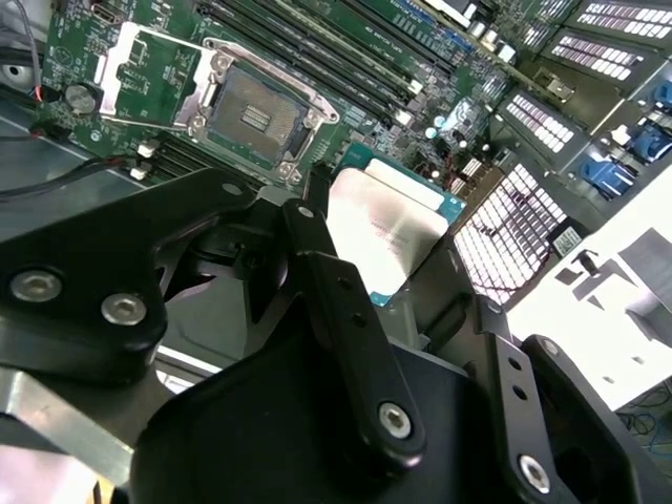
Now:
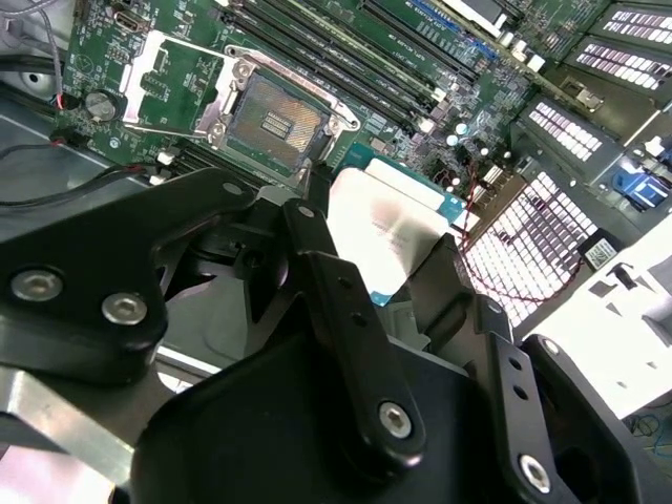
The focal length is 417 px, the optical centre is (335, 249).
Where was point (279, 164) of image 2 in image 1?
[260, 157]
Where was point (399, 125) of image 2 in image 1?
[378, 118]
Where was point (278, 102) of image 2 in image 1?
[257, 95]
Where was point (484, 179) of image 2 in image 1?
[463, 171]
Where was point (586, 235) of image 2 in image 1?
[556, 224]
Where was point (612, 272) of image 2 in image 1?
[577, 259]
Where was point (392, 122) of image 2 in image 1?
[370, 114]
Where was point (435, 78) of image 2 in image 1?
[412, 70]
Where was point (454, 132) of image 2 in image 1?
[432, 125]
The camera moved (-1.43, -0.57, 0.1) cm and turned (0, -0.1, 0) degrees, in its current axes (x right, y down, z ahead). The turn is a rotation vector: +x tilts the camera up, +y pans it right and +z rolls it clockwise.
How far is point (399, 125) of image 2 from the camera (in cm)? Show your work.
In image 1: (378, 118)
Lens distortion: small
Without the rotation = (378, 118) rotated by (0, 0.1, 0) degrees = (379, 118)
Parallax in x = 379 − 399 = -20 px
Pixels from centre = 379 − 335 = 44 px
Depth = (focal length × move right − pixels from centre × move ahead) / parallax = (417 × (-1.43) − 44 × 0.1) / (-20) = (-596.31 − 4.4) / (-20) = -600.71 / (-20) = 30.0 cm
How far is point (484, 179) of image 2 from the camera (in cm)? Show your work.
In image 1: (463, 171)
Lens distortion: small
Without the rotation = (463, 171) rotated by (0, 0.1, 0) degrees = (464, 171)
Parallax in x = 464 − 484 = -20 px
Pixels from centre = 464 − 335 = 129 px
Depth = (focal length × move right − pixels from centre × move ahead) / parallax = (417 × (-1.43) − 129 × 0.1) / (-20) = (-596.31 − 12.9) / (-20) = -609.21 / (-20) = 30.5 cm
